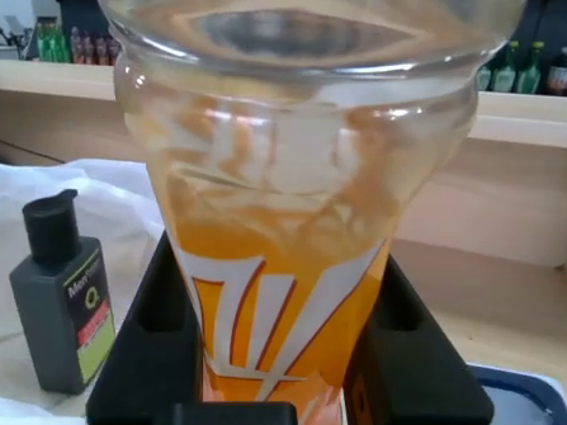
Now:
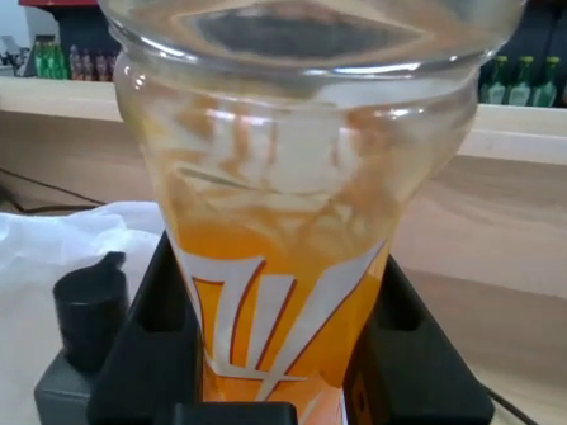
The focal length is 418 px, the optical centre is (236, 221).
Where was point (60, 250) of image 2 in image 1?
[34, 191]
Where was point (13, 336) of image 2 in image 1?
[0, 259]
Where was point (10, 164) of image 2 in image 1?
[6, 135]
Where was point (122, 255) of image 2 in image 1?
[74, 191]
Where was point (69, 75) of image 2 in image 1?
[70, 56]
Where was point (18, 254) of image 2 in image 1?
[2, 194]
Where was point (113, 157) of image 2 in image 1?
[96, 131]
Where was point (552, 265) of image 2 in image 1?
[460, 224]
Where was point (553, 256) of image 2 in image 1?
[460, 217]
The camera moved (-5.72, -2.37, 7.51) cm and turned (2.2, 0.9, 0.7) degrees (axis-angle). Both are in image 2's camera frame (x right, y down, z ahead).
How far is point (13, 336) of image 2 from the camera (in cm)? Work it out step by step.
In image 1: (0, 259)
Lens distortion: small
Without the rotation = (0, 259) rotated by (-2.2, -0.9, -0.7) degrees = (-9, 279)
Shift in y = 279 − 336 = -57 px
Pixels from centre = 279 − 221 = 58 px
Depth = (focal length × move down − pixels from centre × move ahead) / shift = (418 × (-2.37) − 58 × 7.51) / (-57) = (-990.66 − 435.58) / (-57) = -1426.24 / (-57) = 25.0 cm
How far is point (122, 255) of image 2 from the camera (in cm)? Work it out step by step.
In image 1: (74, 191)
Lens distortion: small
Without the rotation = (74, 191) rotated by (-2.2, -0.9, -0.7) degrees = (66, 209)
Shift in x = 66 − 122 = -56 px
Pixels from centre = 66 − 236 = -170 px
Depth = (focal length × move right − pixels from centre × move ahead) / shift = (418 × (-5.72) − (-170) × 7.51) / (-56) = (-2390.96 − (-1276.7)) / (-56) = -1114.26 / (-56) = 19.9 cm
